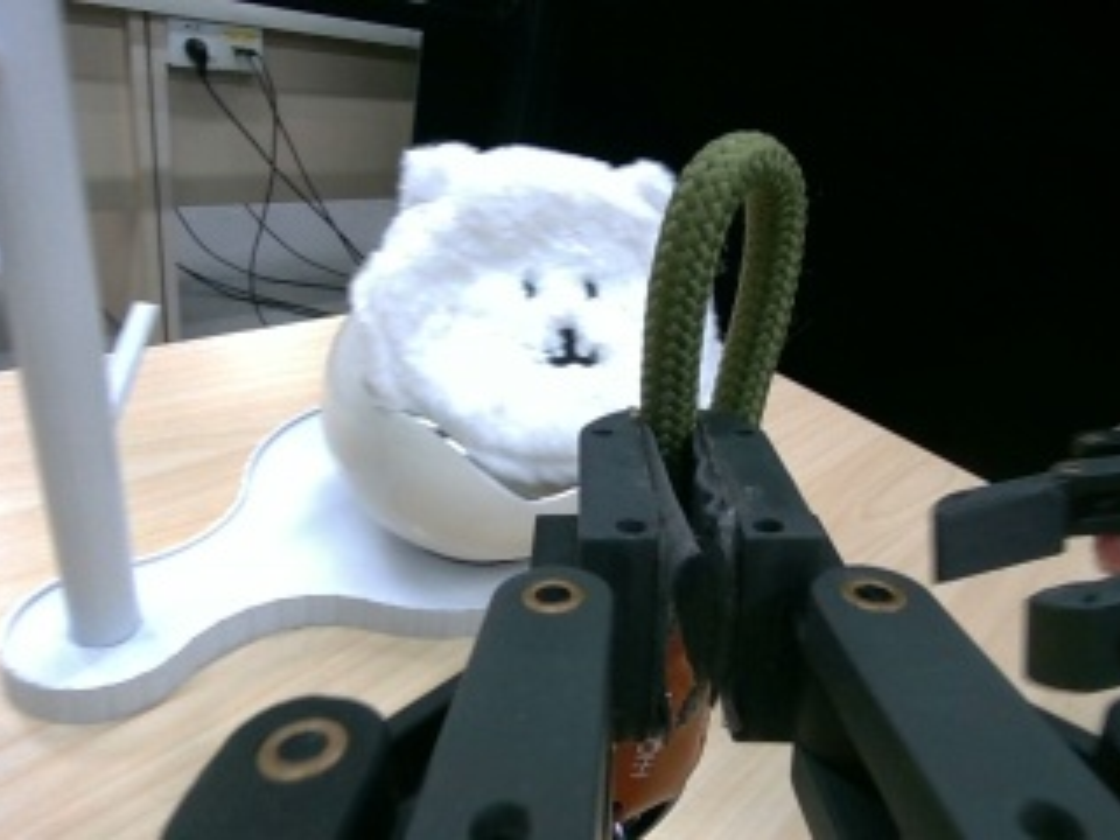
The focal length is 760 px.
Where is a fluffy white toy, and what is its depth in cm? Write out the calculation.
Pixel: (488, 344)
Edge pixels: (473, 455), (522, 148)
Apparent size = √((522 - 473)² + (455 - 148)²) = 311 px
Real size ≈ 11.9 cm
Distance from the camera = focal length · real size / apparent size = 760 · 11.9 / 311 = 29.1 cm
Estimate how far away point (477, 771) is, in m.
0.052
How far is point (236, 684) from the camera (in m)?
0.260
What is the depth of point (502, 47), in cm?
128.7
